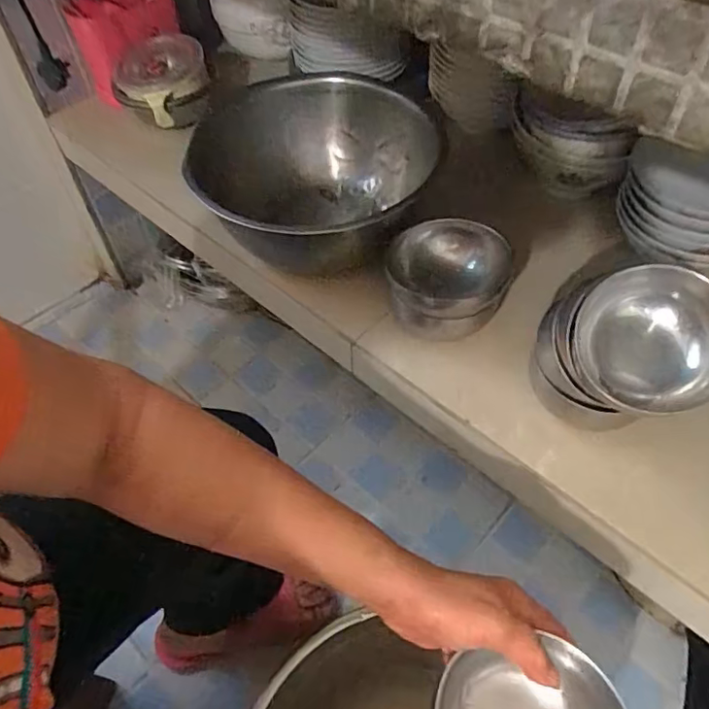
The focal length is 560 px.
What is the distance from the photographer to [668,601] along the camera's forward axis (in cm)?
48.5

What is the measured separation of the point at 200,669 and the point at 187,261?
63.4cm

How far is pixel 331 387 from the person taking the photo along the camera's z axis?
99.7cm

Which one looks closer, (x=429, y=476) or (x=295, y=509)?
(x=295, y=509)

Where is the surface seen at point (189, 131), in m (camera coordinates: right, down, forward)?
(-0.239, -0.323, 0.809)

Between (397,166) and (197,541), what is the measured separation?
0.49 m

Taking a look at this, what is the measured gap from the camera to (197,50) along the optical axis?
0.82m

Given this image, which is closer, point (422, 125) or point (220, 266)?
point (422, 125)

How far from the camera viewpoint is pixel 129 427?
35.0 cm

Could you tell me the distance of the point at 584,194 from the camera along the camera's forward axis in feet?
2.18

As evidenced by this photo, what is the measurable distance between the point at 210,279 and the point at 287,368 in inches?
8.38

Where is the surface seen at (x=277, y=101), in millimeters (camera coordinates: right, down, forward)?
(-99, -324, 714)

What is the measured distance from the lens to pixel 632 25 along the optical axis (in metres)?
0.24

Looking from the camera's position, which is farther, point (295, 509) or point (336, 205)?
point (336, 205)

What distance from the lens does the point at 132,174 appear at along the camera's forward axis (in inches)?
30.51

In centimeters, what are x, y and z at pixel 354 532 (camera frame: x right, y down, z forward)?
(0.0, 11.4, 35.6)

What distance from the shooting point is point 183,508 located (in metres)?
0.36

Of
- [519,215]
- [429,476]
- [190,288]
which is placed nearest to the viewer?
[519,215]

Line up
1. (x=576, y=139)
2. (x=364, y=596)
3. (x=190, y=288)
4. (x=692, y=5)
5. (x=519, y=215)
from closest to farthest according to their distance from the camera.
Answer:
(x=692, y=5)
(x=364, y=596)
(x=576, y=139)
(x=519, y=215)
(x=190, y=288)

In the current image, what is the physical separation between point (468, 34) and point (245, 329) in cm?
82.1

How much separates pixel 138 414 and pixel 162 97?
584 mm

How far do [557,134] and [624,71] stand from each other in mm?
379

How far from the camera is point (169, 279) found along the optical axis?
3.489 ft
